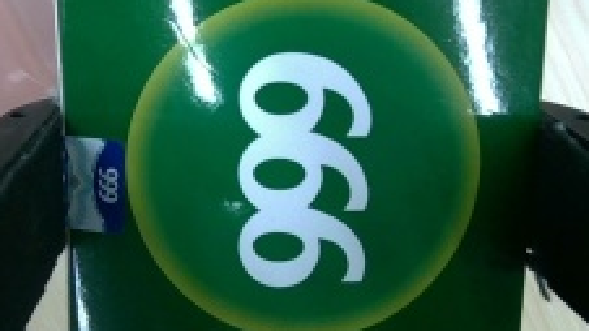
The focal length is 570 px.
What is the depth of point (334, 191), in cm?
8.5
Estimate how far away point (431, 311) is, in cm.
8.8
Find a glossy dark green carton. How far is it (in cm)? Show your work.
Location: (303, 22)
Edges: (121, 142), (530, 142)
Span in pixels = 530 − 121 = 409 px
True span ≈ 6.2 cm
Distance from the camera = focal length × true span / span in pixels = 570 × 6.2 / 409 = 8.6 cm
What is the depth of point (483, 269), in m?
0.088
